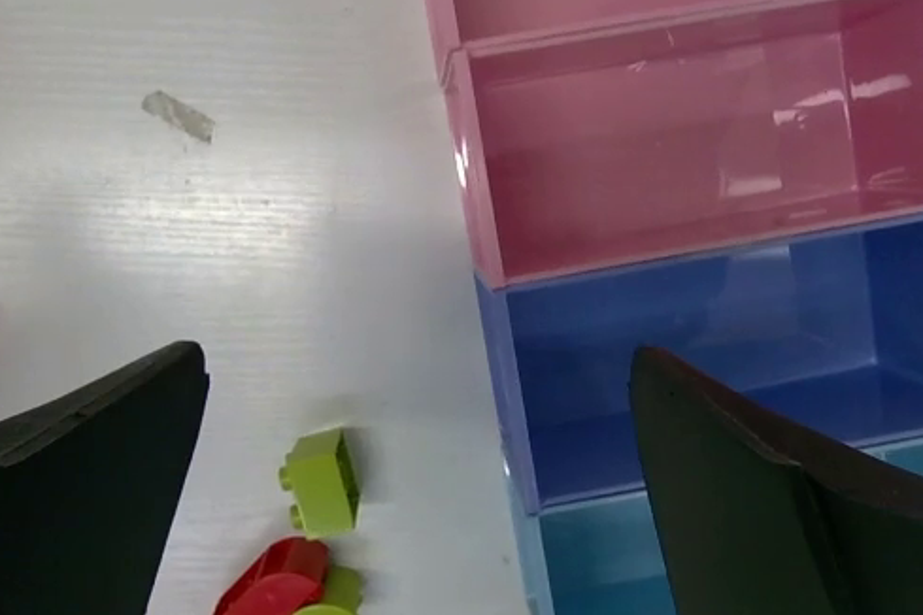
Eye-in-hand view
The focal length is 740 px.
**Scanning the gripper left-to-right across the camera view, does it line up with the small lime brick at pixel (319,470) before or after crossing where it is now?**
before

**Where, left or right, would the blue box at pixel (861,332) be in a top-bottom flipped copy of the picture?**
right

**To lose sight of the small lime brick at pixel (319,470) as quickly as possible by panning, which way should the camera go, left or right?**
right

